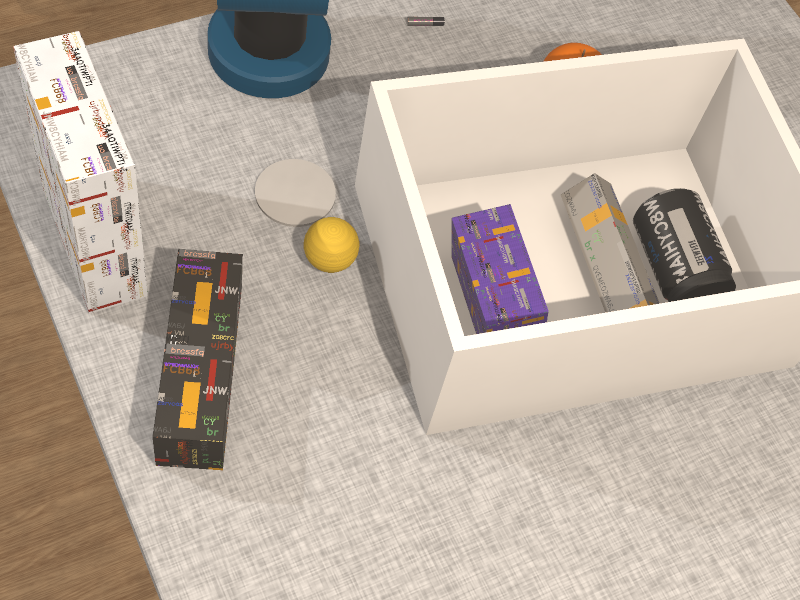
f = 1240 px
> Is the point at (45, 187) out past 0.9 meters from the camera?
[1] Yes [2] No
1
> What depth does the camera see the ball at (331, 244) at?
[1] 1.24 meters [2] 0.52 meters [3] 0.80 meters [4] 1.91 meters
1
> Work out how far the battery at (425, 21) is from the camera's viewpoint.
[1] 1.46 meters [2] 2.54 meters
1
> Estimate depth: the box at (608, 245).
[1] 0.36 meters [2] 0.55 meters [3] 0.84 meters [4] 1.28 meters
4
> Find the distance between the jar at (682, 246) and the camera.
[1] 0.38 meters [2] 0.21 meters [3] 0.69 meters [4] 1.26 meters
4
